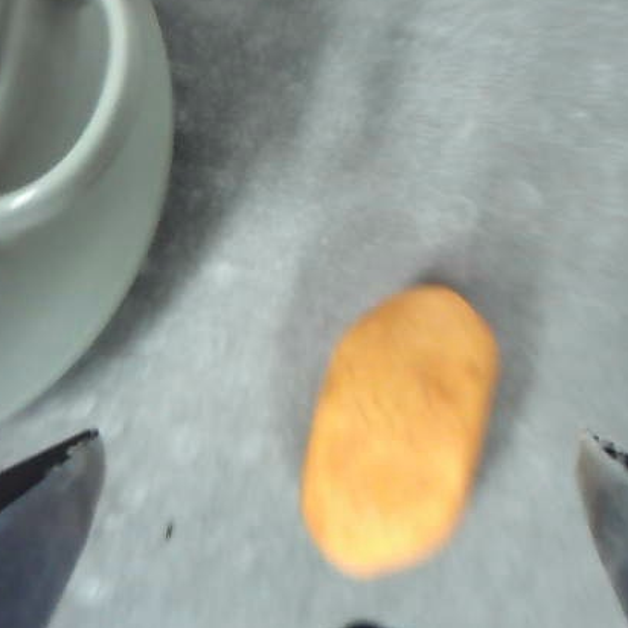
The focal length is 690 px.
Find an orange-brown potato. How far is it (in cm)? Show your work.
Position in the image: (406, 398)
Opposite edges: (314, 413), (480, 449)
Size in pixels = sqrt((480 - 314)^2 + (449 - 413)^2) = 170 px
Real size: about 5.1 cm
Distance = focal length * real size / size in pixels = 690 * 5.1 / 170 = 20.7 cm
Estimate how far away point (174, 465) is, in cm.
26.3
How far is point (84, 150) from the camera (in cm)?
15.3
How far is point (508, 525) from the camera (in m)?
0.244
